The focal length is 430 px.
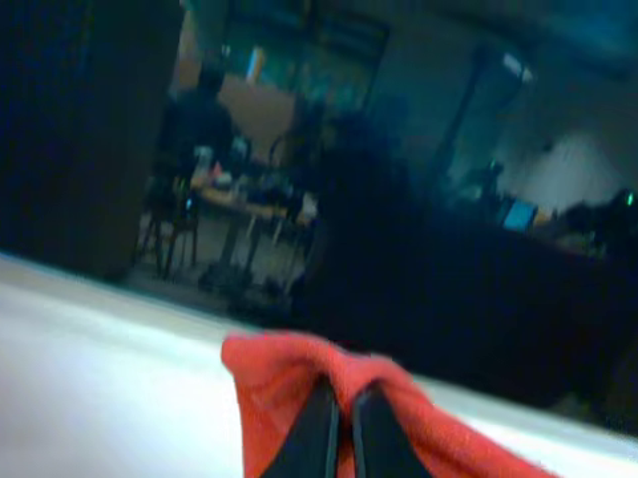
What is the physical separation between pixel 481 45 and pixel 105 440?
517 millimetres

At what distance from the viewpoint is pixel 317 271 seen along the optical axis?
1.419ft

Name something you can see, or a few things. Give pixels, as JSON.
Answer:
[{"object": "shirt", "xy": [271, 385]}]

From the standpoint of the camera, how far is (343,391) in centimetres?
8.1

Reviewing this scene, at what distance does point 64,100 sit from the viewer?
40.9 centimetres

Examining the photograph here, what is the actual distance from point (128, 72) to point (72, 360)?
274mm

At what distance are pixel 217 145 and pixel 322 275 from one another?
15.9 centimetres

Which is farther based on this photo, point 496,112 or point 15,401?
point 15,401

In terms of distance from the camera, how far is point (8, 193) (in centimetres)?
43.5

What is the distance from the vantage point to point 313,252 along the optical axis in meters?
0.428

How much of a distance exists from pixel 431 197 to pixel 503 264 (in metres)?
0.100

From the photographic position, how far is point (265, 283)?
440mm

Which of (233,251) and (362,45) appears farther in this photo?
(233,251)

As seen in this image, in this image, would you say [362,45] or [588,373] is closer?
[362,45]

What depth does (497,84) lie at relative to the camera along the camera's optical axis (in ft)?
1.215

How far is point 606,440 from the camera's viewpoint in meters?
0.429

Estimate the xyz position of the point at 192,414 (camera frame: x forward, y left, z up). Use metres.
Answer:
(0.430, 0.123, -0.172)

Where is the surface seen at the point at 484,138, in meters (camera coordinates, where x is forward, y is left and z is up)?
(0.384, -0.151, 0.092)
